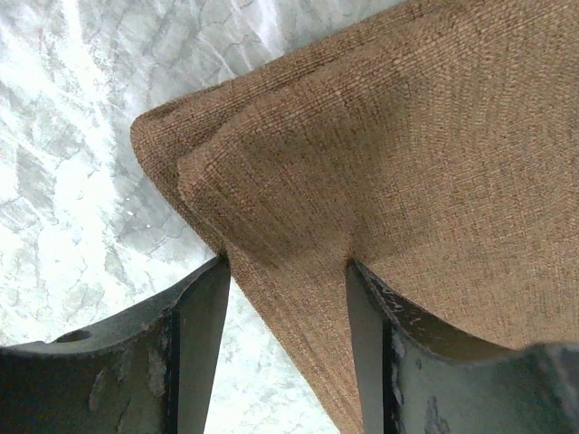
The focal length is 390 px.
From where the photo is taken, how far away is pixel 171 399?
3.42 inches

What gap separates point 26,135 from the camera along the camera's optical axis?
13.1 centimetres

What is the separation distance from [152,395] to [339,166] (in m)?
0.079

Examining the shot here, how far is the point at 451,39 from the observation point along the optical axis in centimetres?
9.8

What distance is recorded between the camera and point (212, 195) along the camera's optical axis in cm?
11.9

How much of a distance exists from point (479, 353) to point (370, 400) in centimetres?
4.6

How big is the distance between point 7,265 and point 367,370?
14.7 centimetres

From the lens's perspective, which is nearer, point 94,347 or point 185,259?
point 94,347

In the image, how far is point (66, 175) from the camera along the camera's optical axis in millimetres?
138

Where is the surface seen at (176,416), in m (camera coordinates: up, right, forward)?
(-0.046, -0.026, 0.091)

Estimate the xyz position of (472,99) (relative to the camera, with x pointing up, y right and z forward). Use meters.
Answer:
(0.033, 0.052, 0.109)

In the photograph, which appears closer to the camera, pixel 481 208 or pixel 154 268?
pixel 481 208

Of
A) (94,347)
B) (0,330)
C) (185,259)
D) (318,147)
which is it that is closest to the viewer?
(94,347)

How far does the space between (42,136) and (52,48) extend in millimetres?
29

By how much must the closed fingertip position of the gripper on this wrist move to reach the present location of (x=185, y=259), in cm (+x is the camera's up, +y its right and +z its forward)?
(0.2, -4.0, 0.5)

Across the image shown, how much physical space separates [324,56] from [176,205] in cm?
6.6

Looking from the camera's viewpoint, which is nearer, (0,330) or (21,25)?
(21,25)

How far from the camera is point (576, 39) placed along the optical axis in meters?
0.101

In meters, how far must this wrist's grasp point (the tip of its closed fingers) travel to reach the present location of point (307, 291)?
0.016

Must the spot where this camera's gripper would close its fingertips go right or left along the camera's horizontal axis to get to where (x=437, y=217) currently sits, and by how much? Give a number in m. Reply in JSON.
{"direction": "right", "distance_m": 0.052}

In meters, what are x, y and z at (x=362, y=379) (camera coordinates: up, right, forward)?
(-0.046, 0.021, 0.109)

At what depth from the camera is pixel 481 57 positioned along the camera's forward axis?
10.1 cm

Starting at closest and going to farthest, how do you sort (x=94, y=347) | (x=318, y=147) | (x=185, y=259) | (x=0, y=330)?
(x=94, y=347) < (x=318, y=147) < (x=185, y=259) < (x=0, y=330)

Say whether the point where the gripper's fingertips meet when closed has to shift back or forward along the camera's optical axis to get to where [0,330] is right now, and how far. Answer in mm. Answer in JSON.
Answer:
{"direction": "forward", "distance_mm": 27}

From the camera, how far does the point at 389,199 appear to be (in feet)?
0.422

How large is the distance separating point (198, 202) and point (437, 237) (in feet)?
0.274

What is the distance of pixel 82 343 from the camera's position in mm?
71
